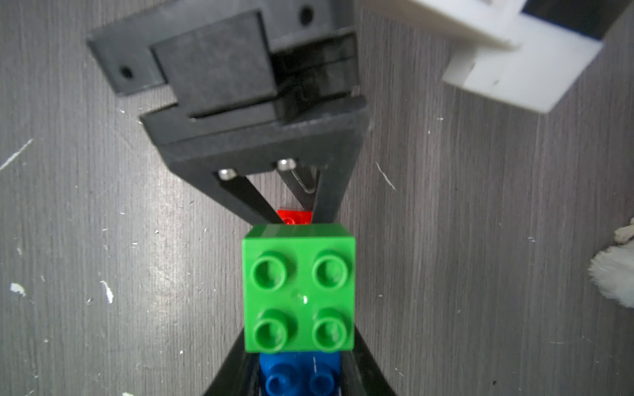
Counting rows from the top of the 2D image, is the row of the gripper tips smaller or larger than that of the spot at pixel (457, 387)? smaller
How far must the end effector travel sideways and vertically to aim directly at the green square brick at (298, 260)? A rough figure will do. 0 centimetres left, 4 centimetres up
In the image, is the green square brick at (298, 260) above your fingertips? yes
